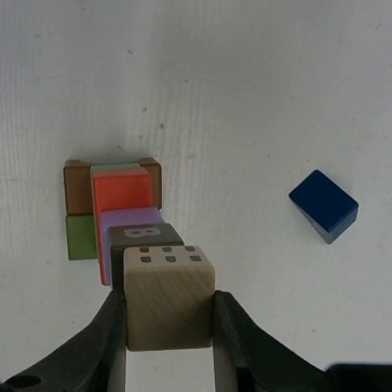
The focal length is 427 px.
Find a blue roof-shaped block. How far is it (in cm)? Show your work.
Location: (324, 205)
Opposite edges: (308, 220), (341, 189)
Size in pixels = √((341 − 308)² + (220 − 189)²) = 45 px
Actual size ≈ 3.2 cm
Distance = focal length × actual size ÷ size in pixels = 427 × 3.2 ÷ 45 = 30.4 cm
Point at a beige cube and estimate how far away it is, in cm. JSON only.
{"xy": [168, 309], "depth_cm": 14.4}
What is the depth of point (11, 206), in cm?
28.0
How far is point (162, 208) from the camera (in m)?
0.30
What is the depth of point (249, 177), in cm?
30.9
